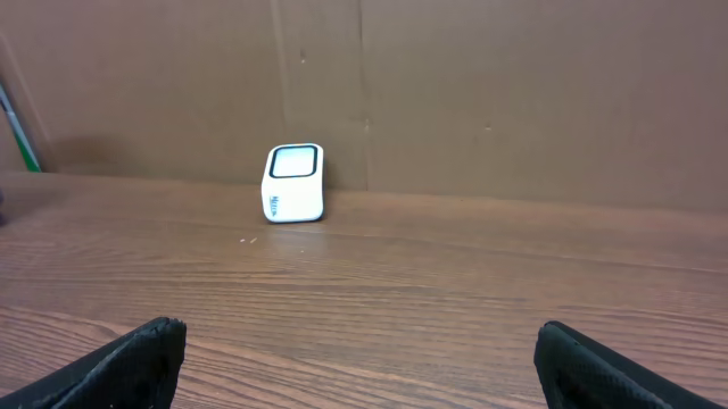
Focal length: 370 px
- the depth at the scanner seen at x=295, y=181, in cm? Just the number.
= 54.4
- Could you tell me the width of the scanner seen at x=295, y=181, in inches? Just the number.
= 3.6
